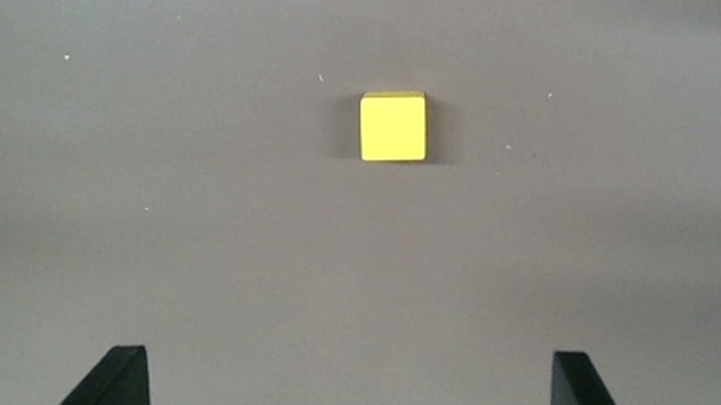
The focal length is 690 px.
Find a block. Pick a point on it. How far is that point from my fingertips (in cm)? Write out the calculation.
Where the fingertips would meet: at (357, 368), depth ~ 16.4 cm
Block: at (391, 114), depth ~ 52.9 cm
Ahead = object depth - fingertip depth = 52.9 - 16.4 = 36.5 cm
Right of the fingertips ~ 0.3 cm
Down from the fingertips ~ -6.3 cm
Distance = sqrt(ahead**2 + right**2 + down**2) = sqrt(36.5**2 + 0.3**2 + (-6.3)**2) = 37.0 cm
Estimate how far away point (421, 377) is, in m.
0.615
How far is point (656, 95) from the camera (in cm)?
56.6
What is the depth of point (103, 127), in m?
0.597
